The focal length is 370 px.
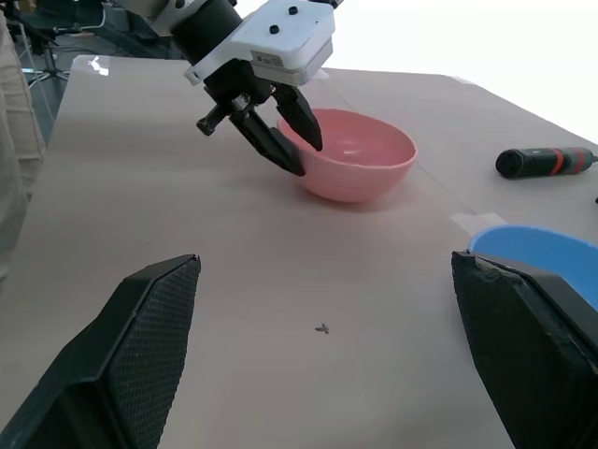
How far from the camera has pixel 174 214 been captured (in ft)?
0.975

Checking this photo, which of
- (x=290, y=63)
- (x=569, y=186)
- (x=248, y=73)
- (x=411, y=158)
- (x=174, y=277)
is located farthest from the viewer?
(x=569, y=186)

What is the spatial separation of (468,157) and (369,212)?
232mm

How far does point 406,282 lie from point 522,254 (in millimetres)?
88

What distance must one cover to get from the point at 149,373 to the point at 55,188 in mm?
299

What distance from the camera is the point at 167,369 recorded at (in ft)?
0.254

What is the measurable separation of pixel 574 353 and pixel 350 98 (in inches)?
23.05

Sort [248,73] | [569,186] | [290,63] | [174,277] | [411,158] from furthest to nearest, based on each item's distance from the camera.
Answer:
[569,186] → [411,158] → [248,73] → [290,63] → [174,277]

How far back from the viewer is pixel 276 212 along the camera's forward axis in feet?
1.038

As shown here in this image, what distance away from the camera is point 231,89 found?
0.272 metres

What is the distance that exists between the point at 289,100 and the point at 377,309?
0.177 metres

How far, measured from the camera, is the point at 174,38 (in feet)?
0.838

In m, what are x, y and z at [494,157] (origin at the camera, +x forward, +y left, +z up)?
(0.503, -0.275, 0.092)

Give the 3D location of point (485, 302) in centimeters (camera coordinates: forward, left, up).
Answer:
(8.3, -4.3, -1.8)

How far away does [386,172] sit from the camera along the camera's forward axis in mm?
308

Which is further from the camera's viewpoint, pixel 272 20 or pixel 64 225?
pixel 64 225

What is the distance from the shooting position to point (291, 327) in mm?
227

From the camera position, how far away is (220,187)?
1.091 ft

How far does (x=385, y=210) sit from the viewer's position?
0.351 meters

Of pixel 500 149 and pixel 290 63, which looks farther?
pixel 500 149

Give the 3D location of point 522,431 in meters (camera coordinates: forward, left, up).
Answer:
(0.069, -0.044, -0.039)

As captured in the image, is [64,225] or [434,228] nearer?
[64,225]
